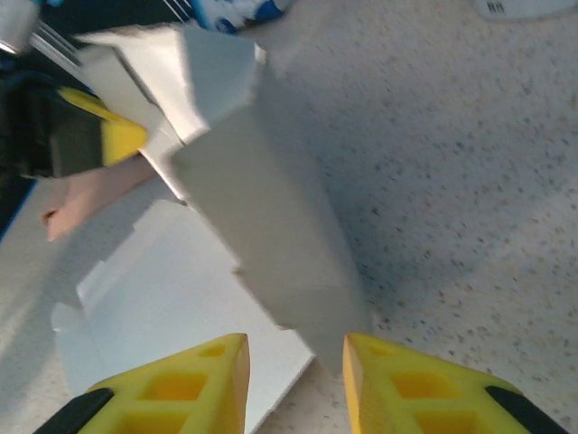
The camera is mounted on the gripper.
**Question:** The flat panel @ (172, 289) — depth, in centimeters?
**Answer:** approximately 28.1cm

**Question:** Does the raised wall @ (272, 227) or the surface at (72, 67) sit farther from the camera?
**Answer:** the surface at (72, 67)

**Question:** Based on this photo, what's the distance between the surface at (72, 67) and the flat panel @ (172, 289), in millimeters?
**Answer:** approximately 758mm

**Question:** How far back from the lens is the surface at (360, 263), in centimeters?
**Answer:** approximately 19.6cm

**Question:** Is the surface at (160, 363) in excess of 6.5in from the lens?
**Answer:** no

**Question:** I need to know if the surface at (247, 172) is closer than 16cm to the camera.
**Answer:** yes

